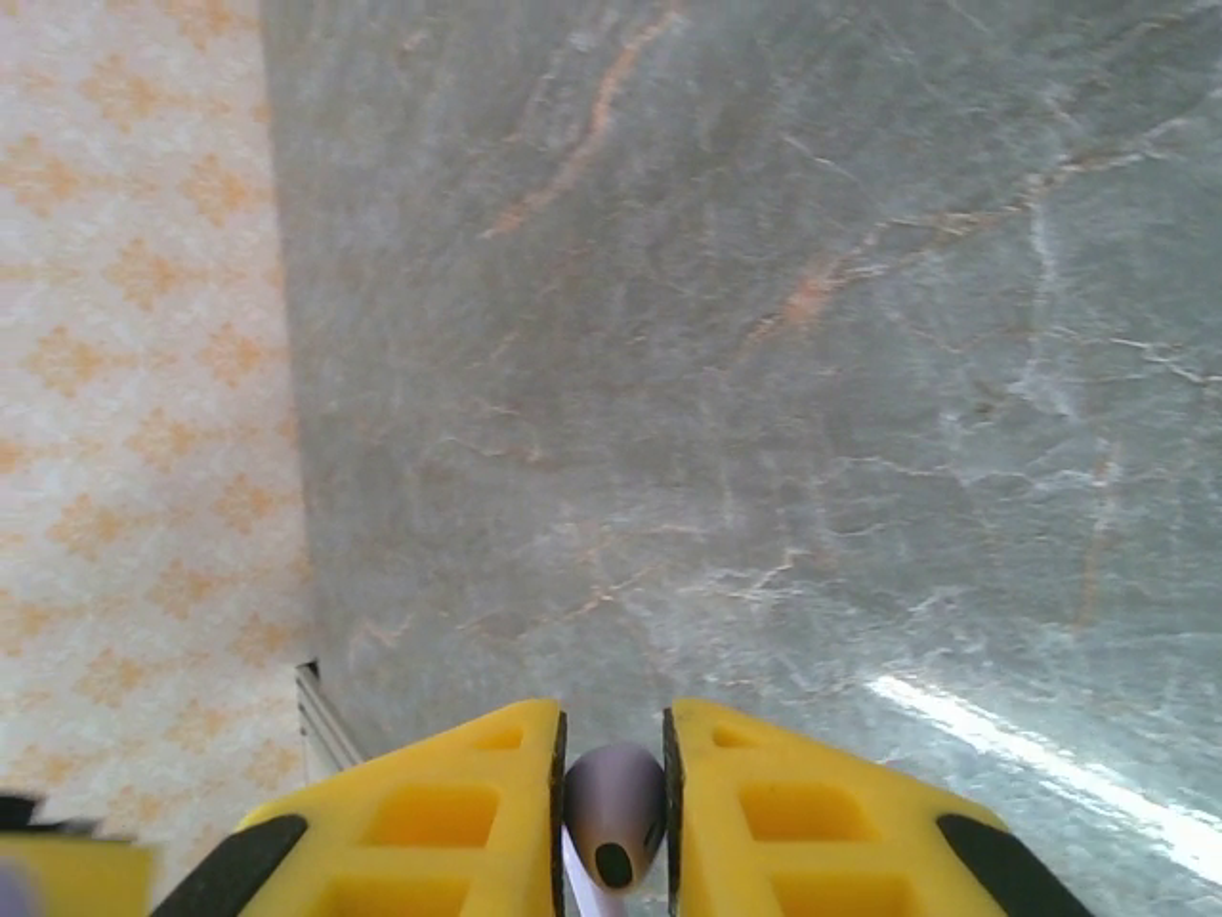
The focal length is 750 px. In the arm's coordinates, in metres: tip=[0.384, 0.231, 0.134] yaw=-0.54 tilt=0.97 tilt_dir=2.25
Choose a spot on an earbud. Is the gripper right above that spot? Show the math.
Earbud: at (617, 782)
Going straight down, the gripper lands at: (621, 733)
Offset right in the image ~ 0.003 m
Offset up in the image ~ -0.004 m
Image right, in the arm's axes = (cos(yaw), sin(yaw)) = (cos(-0.54), sin(-0.54)) = (0.858, -0.514)
Image up, in the arm's axes = (-sin(yaw), cos(yaw)) = (0.514, 0.858)
Move = offset right * image right + offset up * image up = 0.003 * (0.858, -0.514) + (-0.004) * (0.514, 0.858) = (0.001, -0.005) m
Goal = tip + move = (0.384, 0.231) + (0.001, -0.005) = (0.385, 0.226) m
Length of the move = sqrt(0.001**2 + (-0.005)**2) = 0.005 m
Lined up (within 0.02 m)? 0.005 < 0.02, so yes
